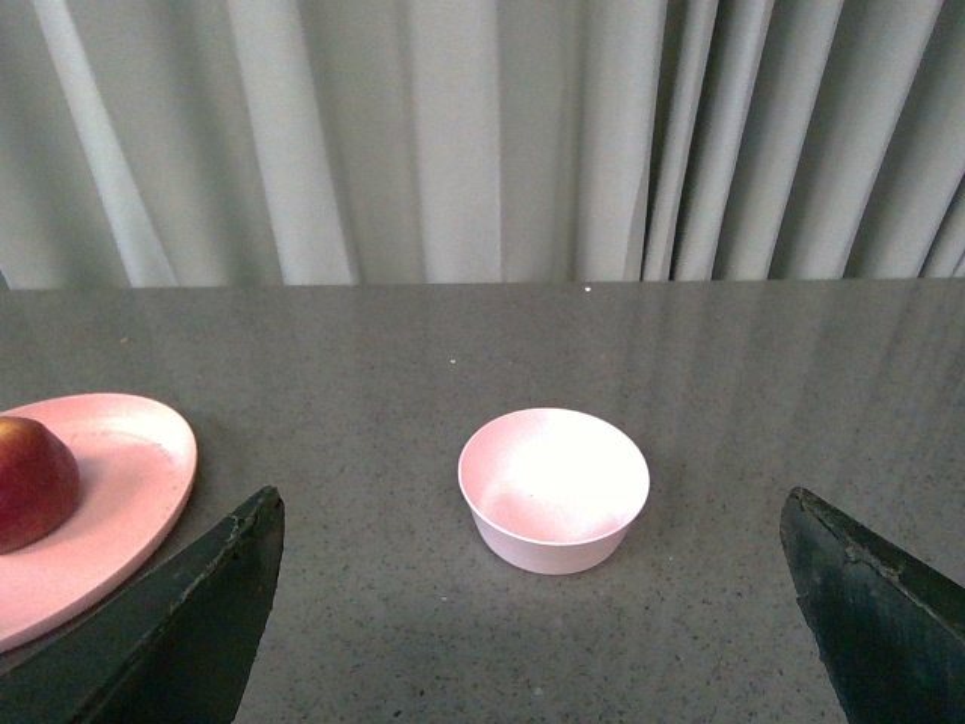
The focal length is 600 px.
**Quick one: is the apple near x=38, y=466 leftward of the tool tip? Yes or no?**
Yes.

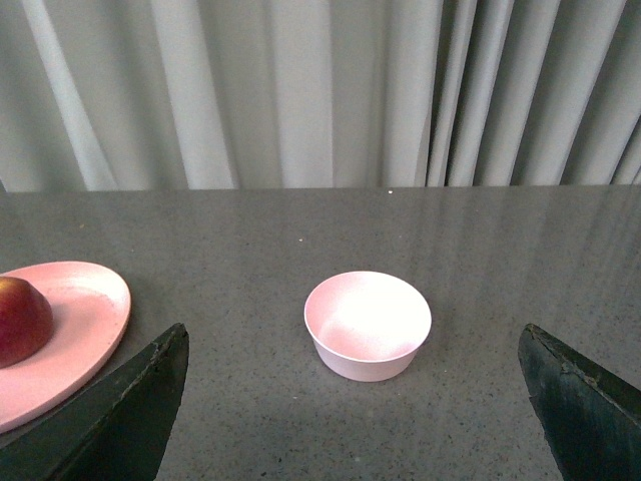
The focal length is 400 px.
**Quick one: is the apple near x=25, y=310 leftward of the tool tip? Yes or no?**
Yes.

